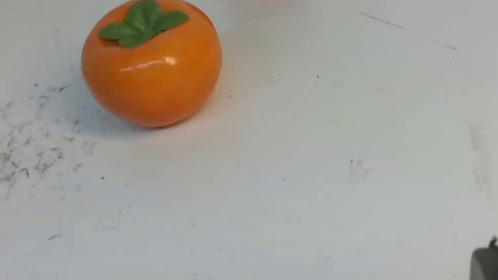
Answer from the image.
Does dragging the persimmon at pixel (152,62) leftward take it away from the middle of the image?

yes

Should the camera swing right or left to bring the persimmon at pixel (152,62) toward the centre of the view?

left

